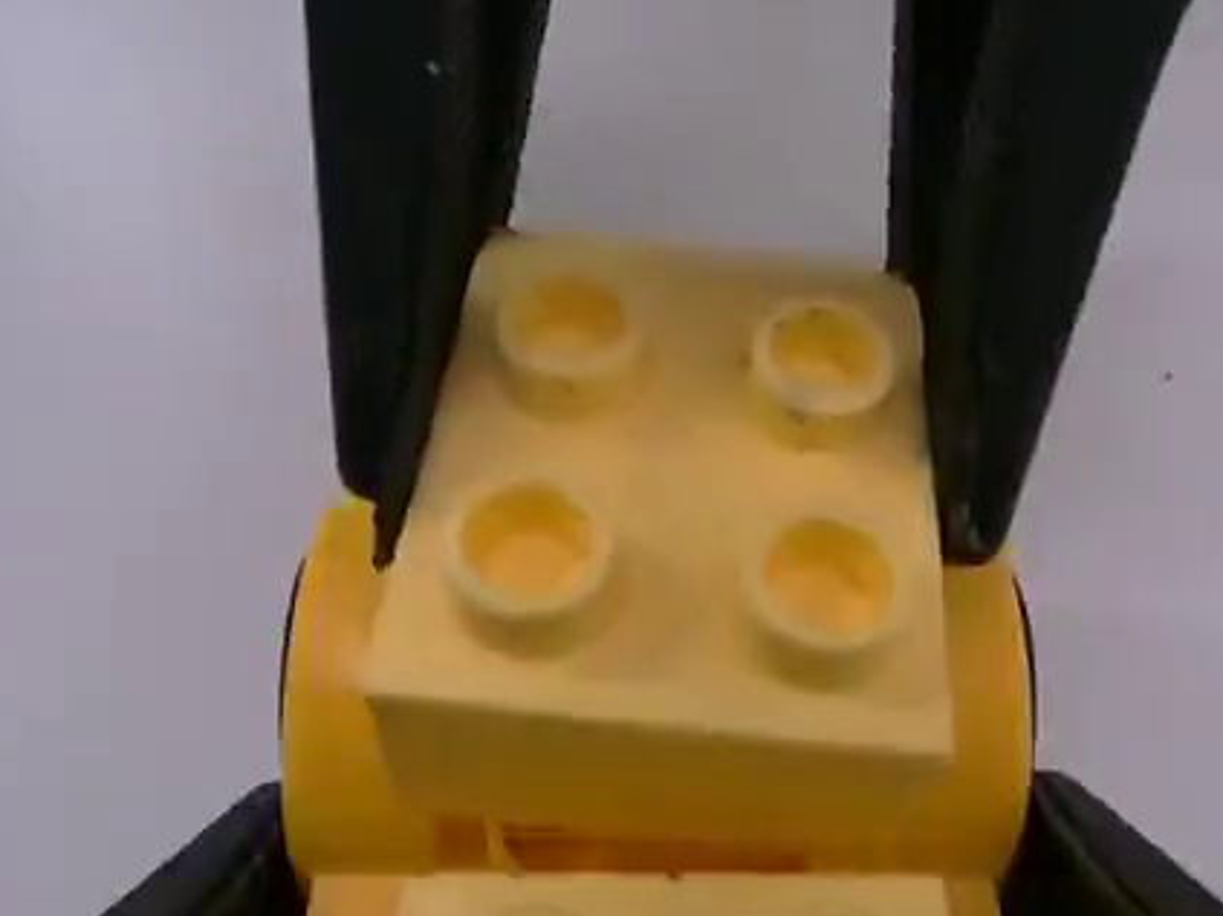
[request] Could a parallel gripper set to 2 cm close around the studded yellow block near (660, 605)? Write 1 for yes and 0 for no.
[reply] 0
[request] What's the range from the camera to the yellow wheeled block near (354, 822)? (Unit: centimetres)
[reply] The camera's distance to the yellow wheeled block near (354, 822) comes out to 7 cm.
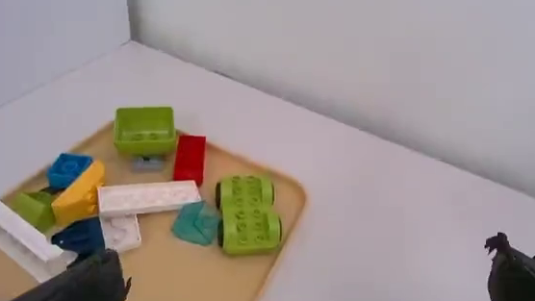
[request] Could a parallel gripper set to 2.1 cm close around the yellow block near (76, 205)? Write 1 for yes and 0 for no.
[reply] 0
[request] What's the range from the camera to the yellow block near (76, 205)? (Unit: centimetres)
[reply] The camera's distance to the yellow block near (76, 205) comes out to 35 cm.
